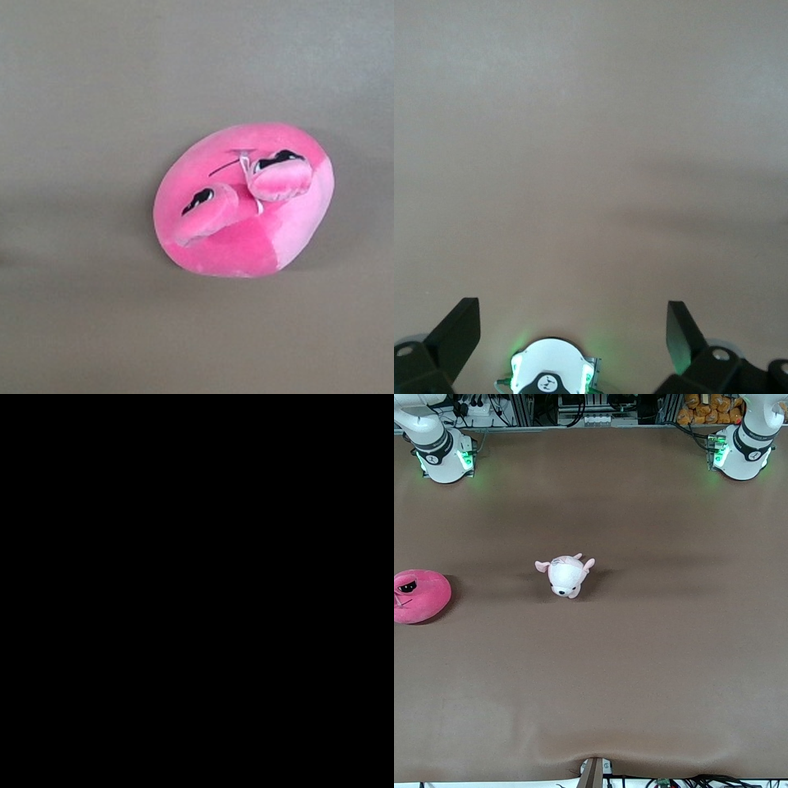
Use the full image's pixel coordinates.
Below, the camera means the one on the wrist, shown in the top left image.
The pink toy at (242,214) lies at roughly 45.3 cm from the camera.
The camera is separated from the spot at pixel (228,387) by 64.5 cm.
As far as I can tell, the spot at pixel (20,244) is 64.6 cm from the camera.
